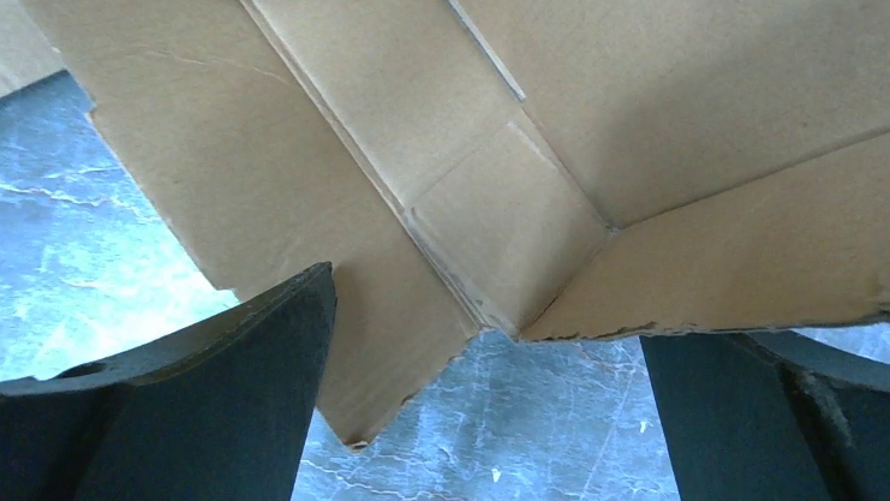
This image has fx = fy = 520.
> To look directly at the box at [598, 133], should a person facing the camera head-on turn left or right?
A) left
B) right
A
> Which half of the picture (right or left) would you mask so that the part of the cardboard at [22, 61] stays visible?
A) right
B) left
A
> To drag the box at [598, 133] toward the centre of the photo, which way should it be pulled, right or left?
A) right
B) left
B
